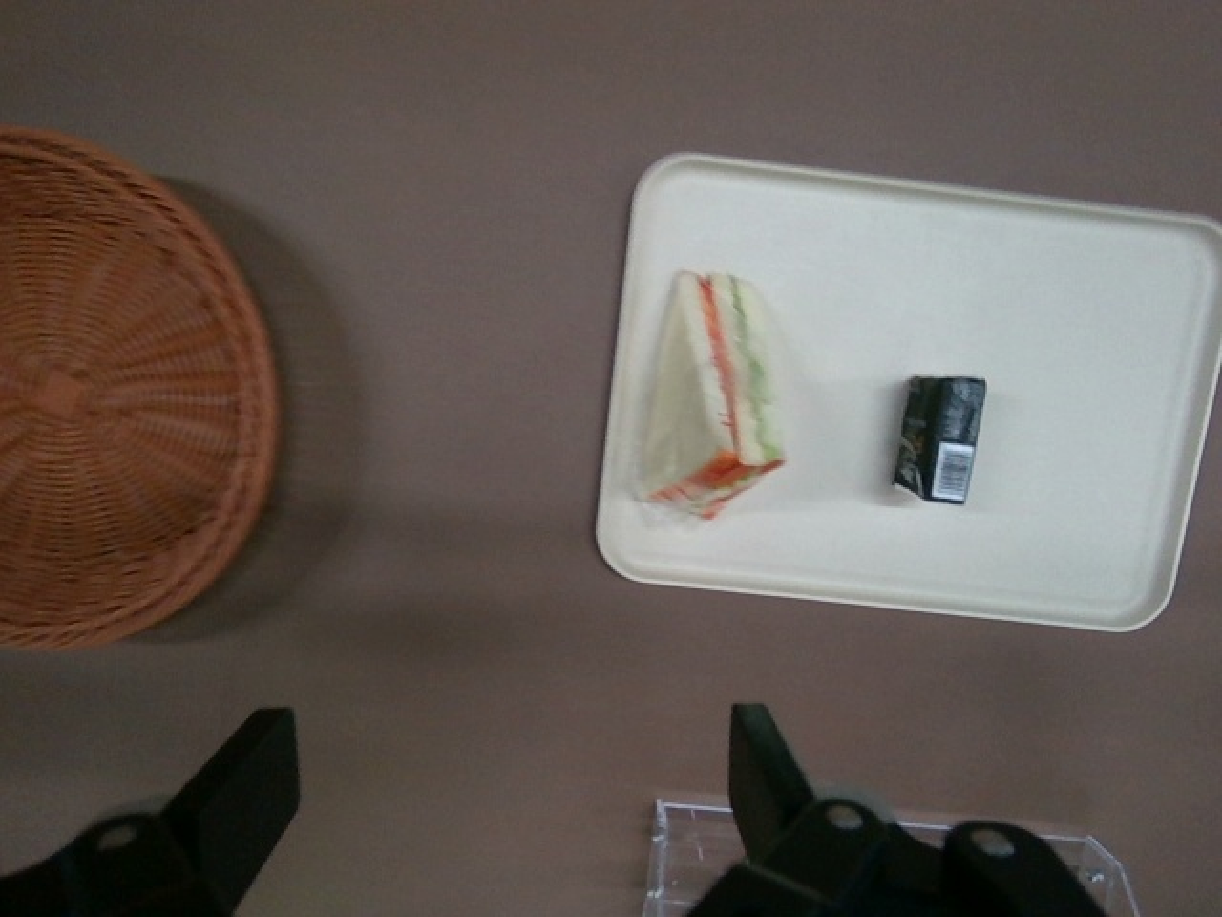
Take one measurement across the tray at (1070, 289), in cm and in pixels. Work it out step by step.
True size ≈ 26.9 cm
Opposite edges: (888, 609), (937, 186)
Size in pixels = √((937 - 888)² + (609 - 186)²) = 426 px
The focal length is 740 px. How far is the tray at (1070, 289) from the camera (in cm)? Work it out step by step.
Depth = focal length · true size / size in pixels = 740 · 26.9 / 426 = 46.7 cm
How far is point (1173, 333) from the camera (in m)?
0.463
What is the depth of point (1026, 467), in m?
0.473
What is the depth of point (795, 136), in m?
0.451
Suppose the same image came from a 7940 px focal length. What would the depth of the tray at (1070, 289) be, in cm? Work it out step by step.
Depth = focal length · true size / size in pixels = 7940 · 26.9 / 426 = 501.4 cm
